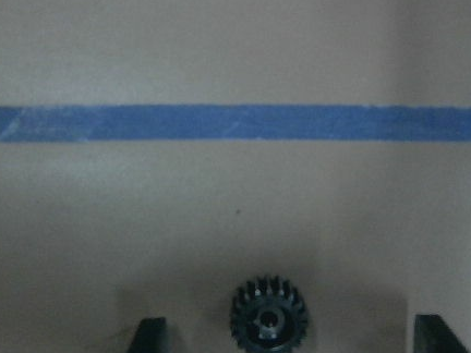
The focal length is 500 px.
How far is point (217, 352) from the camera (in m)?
0.150
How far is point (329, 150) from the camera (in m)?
0.143
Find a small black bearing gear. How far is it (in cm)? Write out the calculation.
Pixel: (269, 320)
Endpoints: (230, 318), (308, 318)
Size in the image = 308 - 230 = 78 px
Real size: about 2.3 cm
Distance = focal length * real size / size in the image = 500 * 2.3 / 78 = 14.7 cm
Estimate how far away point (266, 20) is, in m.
0.137
